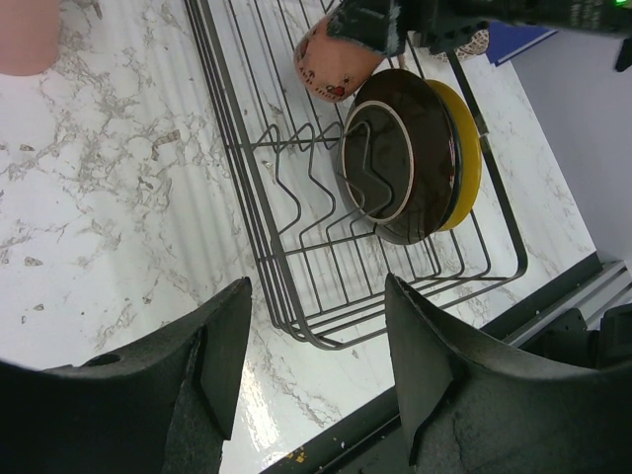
Depth of the surface at (358, 269) from the viewer?
A. 42.7 inches
B. 16.2 inches
C. 26.3 inches
D. 69.3 inches
B
Depth of the surface at (162, 35) from the viewer?
A. 14.8 inches
B. 8.5 inches
C. 4.8 inches
A
Depth of the surface at (556, 150) from the viewer?
A. 8.1 inches
B. 15.0 inches
C. 27.5 inches
D. 50.7 inches
C
Depth of the surface at (39, 166) from the viewer?
A. 11.6 inches
B. 16.3 inches
A
Depth of the surface at (56, 220) from the viewer?
A. 46.2 inches
B. 92.8 inches
C. 23.0 inches
D. 11.5 inches
D
Depth of the surface at (357, 168) from the viewer?
A. 6.9 inches
B. 14.9 inches
B
Depth of the surface at (246, 427) from the viewer?
A. 12.5 inches
B. 25.1 inches
C. 17.7 inches
A
